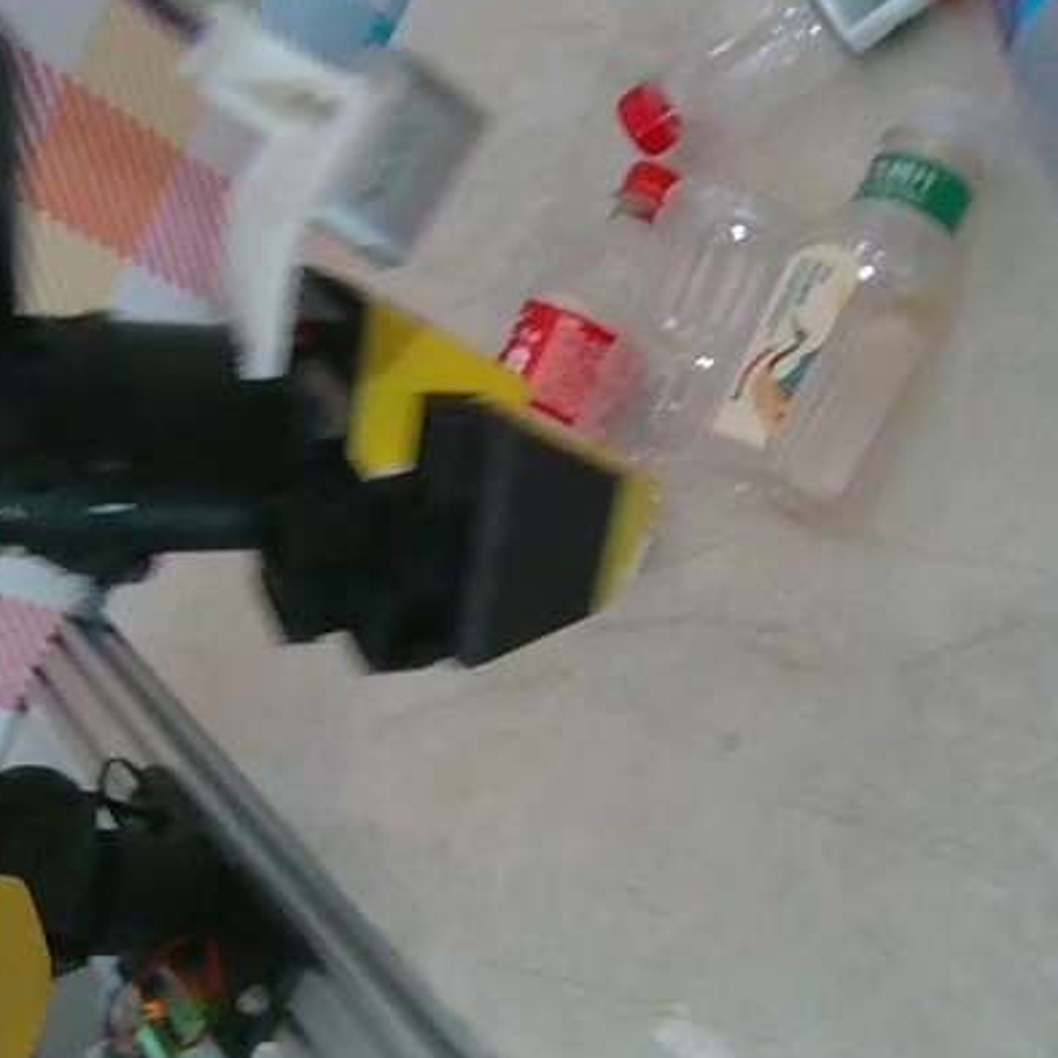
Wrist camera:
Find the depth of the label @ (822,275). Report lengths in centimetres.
The camera is 37.3 centimetres from the label @ (822,275).
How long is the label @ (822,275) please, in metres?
0.076 metres, roughly.
